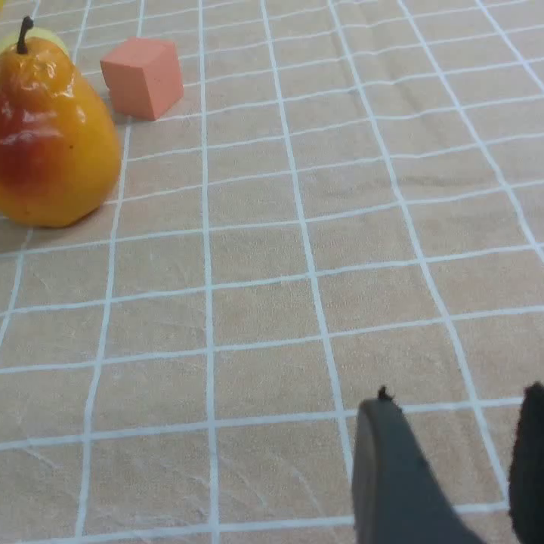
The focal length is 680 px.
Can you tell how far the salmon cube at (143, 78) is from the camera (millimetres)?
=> Roughly 406 mm from the viewpoint.
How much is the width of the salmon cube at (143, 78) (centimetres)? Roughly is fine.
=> Looks like 5 cm.
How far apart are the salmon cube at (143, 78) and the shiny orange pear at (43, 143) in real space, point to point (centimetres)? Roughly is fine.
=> It's about 11 cm.
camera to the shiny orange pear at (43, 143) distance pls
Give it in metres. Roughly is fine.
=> That's 0.32 m.
